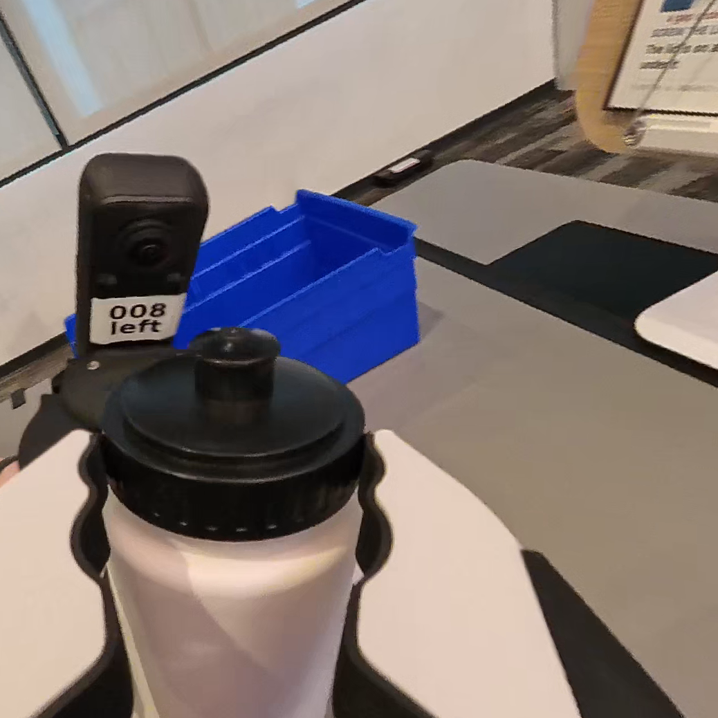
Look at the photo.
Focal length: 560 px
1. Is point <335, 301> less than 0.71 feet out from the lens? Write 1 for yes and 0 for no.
0
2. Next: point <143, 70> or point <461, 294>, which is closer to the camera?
point <461, 294>
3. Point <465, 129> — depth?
11.5 feet
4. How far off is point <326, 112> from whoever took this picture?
9.9 feet
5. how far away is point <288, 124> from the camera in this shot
9.7 feet
